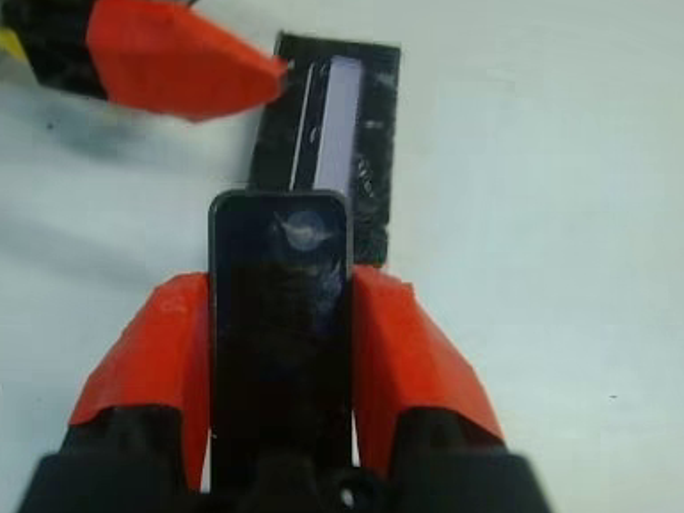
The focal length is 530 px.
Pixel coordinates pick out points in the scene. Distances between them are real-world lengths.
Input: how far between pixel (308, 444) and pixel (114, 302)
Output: Looks like 0.121 meters.
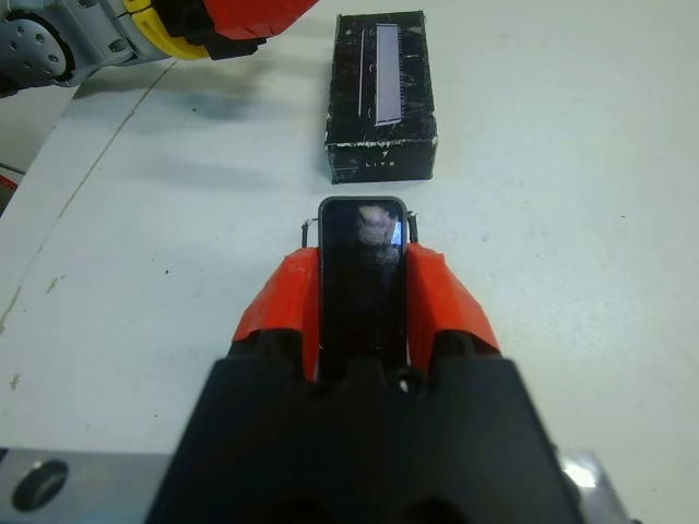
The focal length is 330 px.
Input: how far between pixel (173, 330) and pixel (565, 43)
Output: Looks like 0.281 meters.
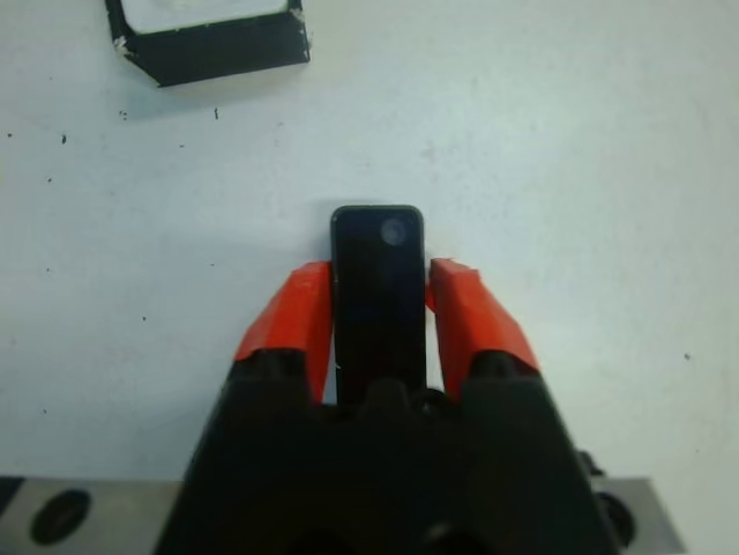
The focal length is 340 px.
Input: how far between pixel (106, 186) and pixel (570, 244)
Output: Looks like 0.154 meters.
